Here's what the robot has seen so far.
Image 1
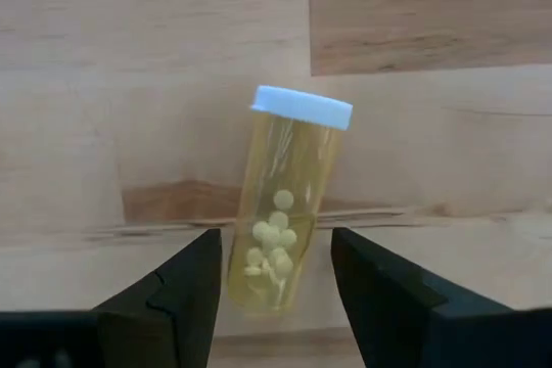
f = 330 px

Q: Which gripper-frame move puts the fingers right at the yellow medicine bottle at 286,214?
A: right by 0.1 cm / up by 1.1 cm / back by 0.2 cm
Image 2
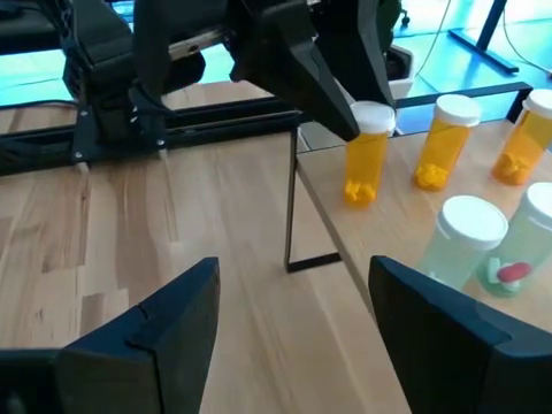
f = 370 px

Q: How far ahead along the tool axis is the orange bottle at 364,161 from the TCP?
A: 12.3 cm
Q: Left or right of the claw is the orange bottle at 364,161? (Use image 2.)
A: right
